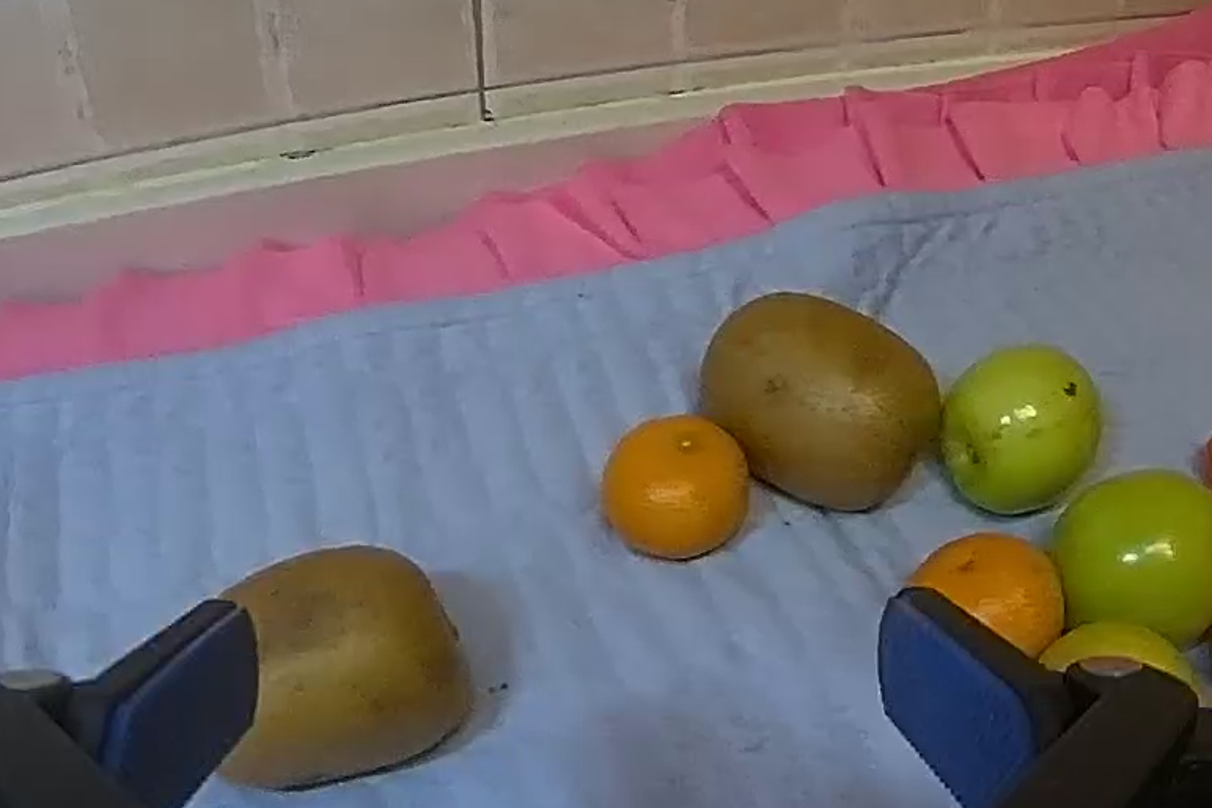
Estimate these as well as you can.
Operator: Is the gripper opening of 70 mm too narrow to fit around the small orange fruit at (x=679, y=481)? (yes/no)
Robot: no
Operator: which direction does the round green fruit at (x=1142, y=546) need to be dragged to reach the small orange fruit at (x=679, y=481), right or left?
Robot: left
